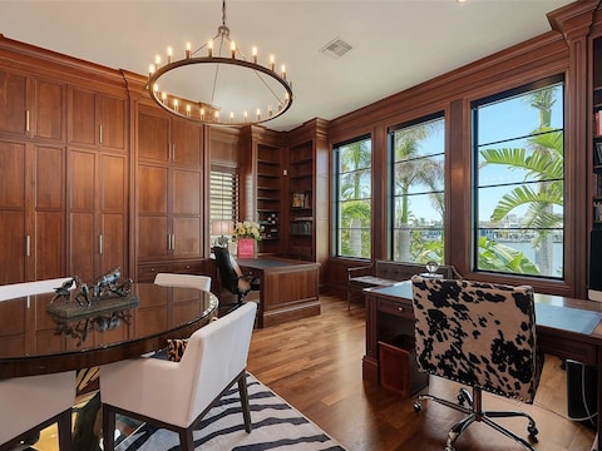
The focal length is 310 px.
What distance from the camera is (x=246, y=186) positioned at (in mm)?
5893

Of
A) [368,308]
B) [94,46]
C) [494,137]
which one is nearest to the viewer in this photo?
[368,308]

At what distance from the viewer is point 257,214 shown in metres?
6.16

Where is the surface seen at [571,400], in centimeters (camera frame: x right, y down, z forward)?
(169, 111, 215)

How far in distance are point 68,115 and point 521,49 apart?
5.08 m

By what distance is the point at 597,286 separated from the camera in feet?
6.51

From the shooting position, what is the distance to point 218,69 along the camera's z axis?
3665 millimetres

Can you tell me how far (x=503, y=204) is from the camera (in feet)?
12.9

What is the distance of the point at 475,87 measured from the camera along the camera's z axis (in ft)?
13.1

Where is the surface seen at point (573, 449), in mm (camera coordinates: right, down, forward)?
(1504, 1250, 1893)

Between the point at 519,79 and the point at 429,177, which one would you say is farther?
the point at 429,177

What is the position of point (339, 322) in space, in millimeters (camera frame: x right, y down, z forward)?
(479, 1286, 4164)

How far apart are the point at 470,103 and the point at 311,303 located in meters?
3.29

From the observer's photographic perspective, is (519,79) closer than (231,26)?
No

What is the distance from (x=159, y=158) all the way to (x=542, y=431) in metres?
4.62

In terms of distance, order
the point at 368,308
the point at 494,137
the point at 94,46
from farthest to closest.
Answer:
the point at 494,137
the point at 94,46
the point at 368,308

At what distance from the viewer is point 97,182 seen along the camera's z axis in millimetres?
3603

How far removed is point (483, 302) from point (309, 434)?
1.26m

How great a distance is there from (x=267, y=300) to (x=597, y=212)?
3425 millimetres

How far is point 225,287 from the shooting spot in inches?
164

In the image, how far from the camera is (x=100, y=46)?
3.12 meters

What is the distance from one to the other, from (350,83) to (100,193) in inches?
140
